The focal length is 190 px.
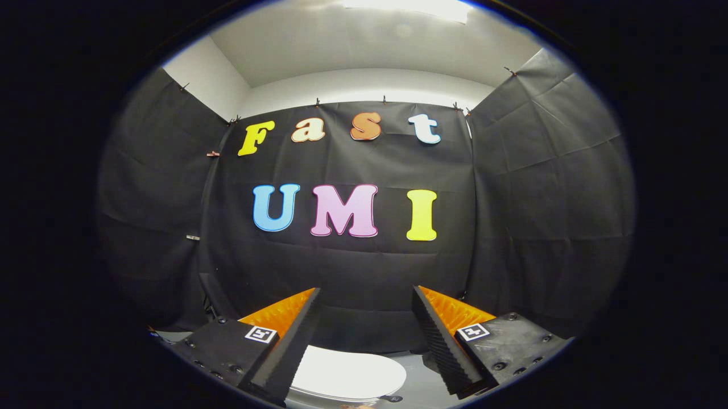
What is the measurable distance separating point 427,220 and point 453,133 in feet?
2.256

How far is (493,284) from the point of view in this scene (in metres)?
0.702

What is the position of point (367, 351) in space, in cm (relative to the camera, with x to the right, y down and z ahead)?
(-1.1, 91.3, 77.5)

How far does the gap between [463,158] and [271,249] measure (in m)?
1.280

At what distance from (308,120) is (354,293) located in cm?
130.1

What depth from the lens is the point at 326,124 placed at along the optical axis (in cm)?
111.6

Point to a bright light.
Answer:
(409, 4)

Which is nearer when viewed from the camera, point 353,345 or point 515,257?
point 515,257

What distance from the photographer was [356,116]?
111.9cm

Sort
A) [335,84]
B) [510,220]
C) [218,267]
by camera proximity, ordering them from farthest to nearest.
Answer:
[335,84]
[218,267]
[510,220]

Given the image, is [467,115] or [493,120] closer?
[493,120]

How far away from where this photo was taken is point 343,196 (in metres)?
0.963

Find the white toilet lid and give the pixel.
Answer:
[347, 375]

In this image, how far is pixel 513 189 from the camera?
2.248 feet

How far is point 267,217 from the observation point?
972 millimetres

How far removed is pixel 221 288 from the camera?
921 mm

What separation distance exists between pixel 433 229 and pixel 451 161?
47.4 centimetres

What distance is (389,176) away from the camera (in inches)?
38.42

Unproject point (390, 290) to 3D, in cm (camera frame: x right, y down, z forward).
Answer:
(10.3, 44.6, 84.7)
